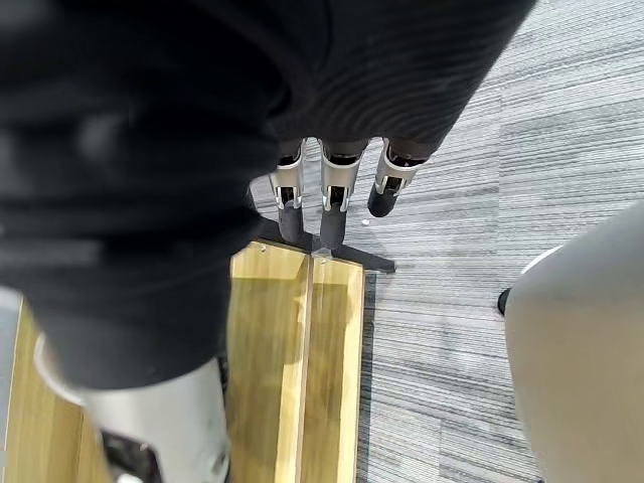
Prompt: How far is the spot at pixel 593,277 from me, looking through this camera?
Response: 4.6 inches.

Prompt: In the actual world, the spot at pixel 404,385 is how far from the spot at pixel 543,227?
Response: 14.6 inches.

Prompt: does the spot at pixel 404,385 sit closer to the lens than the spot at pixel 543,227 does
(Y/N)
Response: N.

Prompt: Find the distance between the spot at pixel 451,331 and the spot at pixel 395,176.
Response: 19.9 inches.

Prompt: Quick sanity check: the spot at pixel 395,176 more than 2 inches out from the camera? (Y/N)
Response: Y.

